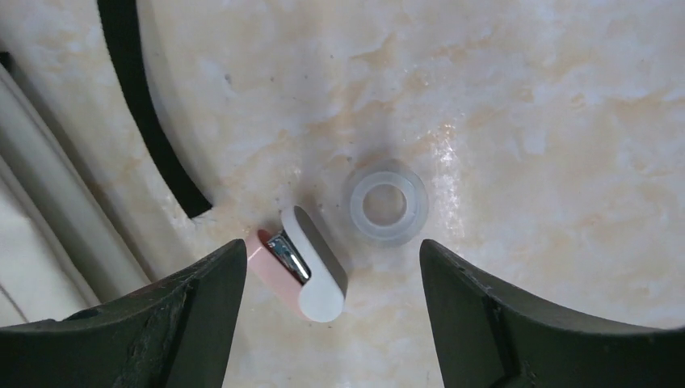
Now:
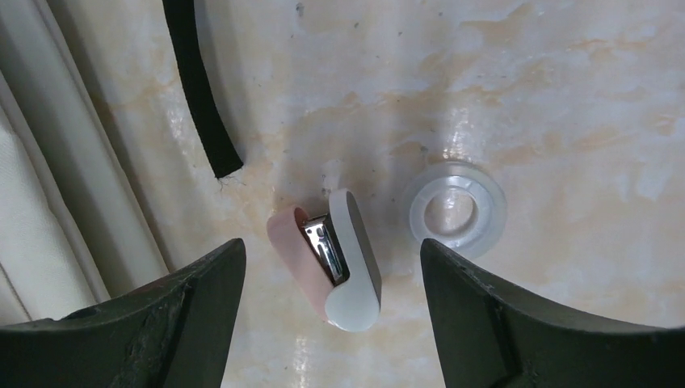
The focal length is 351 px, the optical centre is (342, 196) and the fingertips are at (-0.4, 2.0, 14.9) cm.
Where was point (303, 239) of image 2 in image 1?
[270, 254]
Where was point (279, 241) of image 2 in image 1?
[253, 261]
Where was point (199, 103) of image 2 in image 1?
[167, 165]
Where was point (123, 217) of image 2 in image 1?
[124, 270]
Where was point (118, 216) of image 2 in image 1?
[119, 270]
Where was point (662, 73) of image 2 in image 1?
[508, 58]
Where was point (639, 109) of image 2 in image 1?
[502, 87]
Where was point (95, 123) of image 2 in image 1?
[90, 200]
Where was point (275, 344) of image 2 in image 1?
[275, 359]
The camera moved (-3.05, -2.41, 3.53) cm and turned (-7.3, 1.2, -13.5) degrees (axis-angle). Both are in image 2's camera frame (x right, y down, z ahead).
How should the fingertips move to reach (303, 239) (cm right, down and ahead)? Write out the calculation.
In image 1: (270, 254)
Lens distortion: small
With the camera's turn undone = (270, 254) rotated by (7.3, -1.2, 13.5) degrees = (257, 190)
Parallax in y = 190 - 239 = -49 px
Pixels from centre = 190 - 196 = -6 px
Depth = (focal length · move down - pixels from centre · move ahead) / parallax = (351 · (-2.41) - (-6) · 3.53) / (-49) = (-845.91 - (-21.18)) / (-49) = -824.73 / (-49) = 16.8 cm
Right of the camera = (x - centre x) · depth / focal length = (303 - 342) · 16.8 / 351 = -1.9 cm
Down from the camera = (y - centre y) · depth / focal length = (239 - 196) · 16.8 / 351 = 2.1 cm
From the fingertips = (right, down, depth) - fingertips = (-1.9, 2.1, 16.8) - (-0.4, 2.0, 14.9) = (-1.5, 0.1, 1.9) cm
Would closing now pinch that exact spot? maybe
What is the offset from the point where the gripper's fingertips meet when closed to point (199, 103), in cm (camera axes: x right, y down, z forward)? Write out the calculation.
In image 1: (167, 165)
Lens distortion: small
With the camera's turn undone = (167, 165) rotated by (7.3, -1.2, 13.5) degrees = (171, 76)
Parallax in x = 171 - 199 = -28 px
Pixels from centre = 171 - 342 = -171 px
Depth = (focal length · move right - pixels from centre · move ahead) / parallax = (351 · (-3.05) - (-171) · 3.53) / (-28) = (-1070.55 - (-603.63)) / (-28) = -466.92 / (-28) = 16.7 cm
Right of the camera = (x - centre x) · depth / focal length = (199 - 342) · 16.7 / 351 = -6.8 cm
Down from the camera = (y - centre y) · depth / focal length = (103 - 196) · 16.7 / 351 = -4.4 cm
From the fingertips = (right, down, depth) - fingertips = (-6.8, -4.4, 16.7) - (-0.4, 2.0, 14.9) = (-6.4, -6.4, 1.8) cm
Would closing now pinch that exact spot? no
